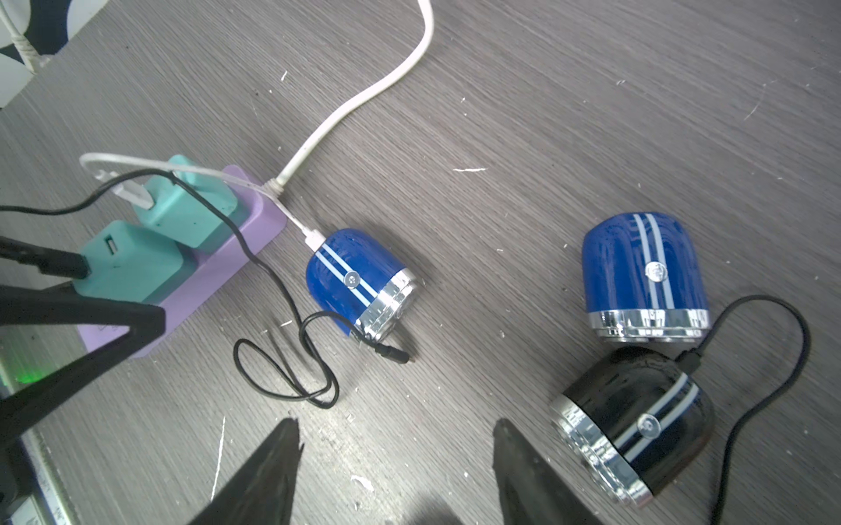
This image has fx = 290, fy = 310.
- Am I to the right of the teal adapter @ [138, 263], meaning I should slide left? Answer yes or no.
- yes
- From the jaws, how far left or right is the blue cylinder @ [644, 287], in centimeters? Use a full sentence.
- The arm's lateral step to align the jaws with the blue cylinder @ [644, 287] is 12.6cm right.
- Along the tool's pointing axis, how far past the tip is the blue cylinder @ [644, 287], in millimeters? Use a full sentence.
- Counting only the direction the gripper points, the blue cylinder @ [644, 287] is ahead of the jaw tips by 74mm.
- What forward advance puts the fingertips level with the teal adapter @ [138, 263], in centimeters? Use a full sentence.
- The remaining forward travel before the fingers are even with the teal adapter @ [138, 263] is 8.5cm.
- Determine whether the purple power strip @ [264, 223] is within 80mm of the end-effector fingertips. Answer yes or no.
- no
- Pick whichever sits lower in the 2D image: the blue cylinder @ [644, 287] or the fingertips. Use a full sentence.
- The fingertips are lower in the 2D image.
